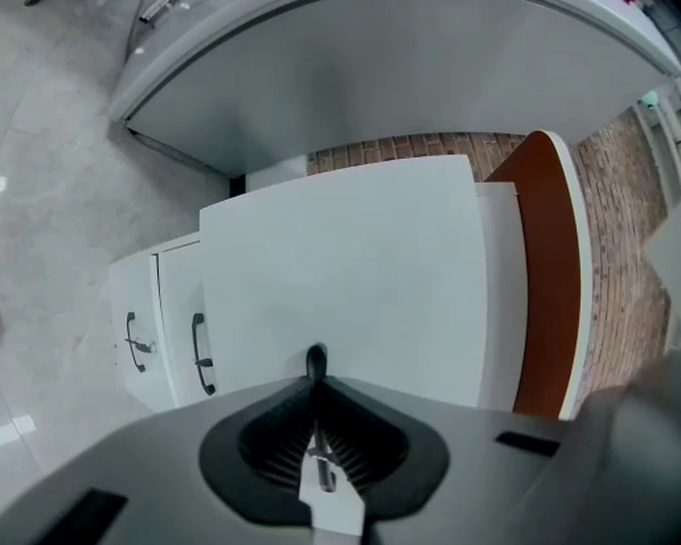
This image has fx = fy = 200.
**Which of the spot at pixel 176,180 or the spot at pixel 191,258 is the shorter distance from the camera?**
spot at pixel 191,258

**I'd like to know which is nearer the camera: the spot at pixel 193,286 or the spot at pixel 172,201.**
spot at pixel 193,286

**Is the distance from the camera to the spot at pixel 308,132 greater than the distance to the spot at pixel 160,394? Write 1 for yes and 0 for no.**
1

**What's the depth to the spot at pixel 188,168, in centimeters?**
53.6

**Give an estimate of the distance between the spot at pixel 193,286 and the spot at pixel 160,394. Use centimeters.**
24.1

